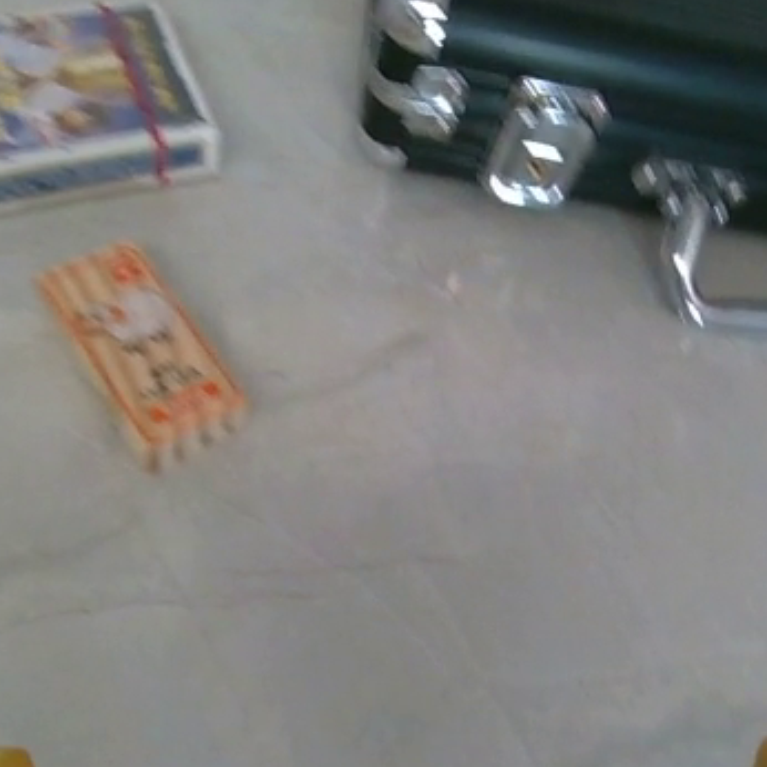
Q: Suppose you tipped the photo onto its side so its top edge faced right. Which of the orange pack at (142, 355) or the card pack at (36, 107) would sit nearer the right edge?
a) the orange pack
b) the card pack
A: b
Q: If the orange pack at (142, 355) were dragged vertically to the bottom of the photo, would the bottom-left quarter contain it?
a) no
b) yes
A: b
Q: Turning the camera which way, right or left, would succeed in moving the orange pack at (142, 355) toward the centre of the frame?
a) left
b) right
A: a
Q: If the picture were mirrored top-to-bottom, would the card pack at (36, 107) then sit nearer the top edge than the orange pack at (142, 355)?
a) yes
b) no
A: b
